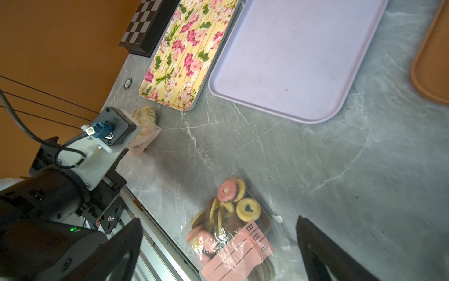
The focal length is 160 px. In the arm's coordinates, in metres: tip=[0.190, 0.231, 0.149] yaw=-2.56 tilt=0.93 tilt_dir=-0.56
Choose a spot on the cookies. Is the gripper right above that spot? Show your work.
Cookies: pixel (247, 208)
Where the gripper would land: (272, 212)
Error right in the image ≈ -0.024 m
Error up in the image ≈ 0.005 m
Image right, in the arm's axes = (cos(yaw), sin(yaw)) = (cos(-2.56), sin(-2.56)) = (-0.836, -0.549)
Image up, in the arm's axes = (-sin(yaw), cos(yaw)) = (0.549, -0.836)
Move = error right × image right + error up × image up = -0.024 × (-0.836, -0.549) + 0.005 × (0.549, -0.836) = (0.023, 0.009) m
Goal = tip + move = (0.190, 0.231) + (0.023, 0.009) = (0.213, 0.240) m
Distance to move = √(0.023² + 0.009²) = 0.025 m
Lined up (within 0.02 m)? 0.025 ≥ 0.02, so no
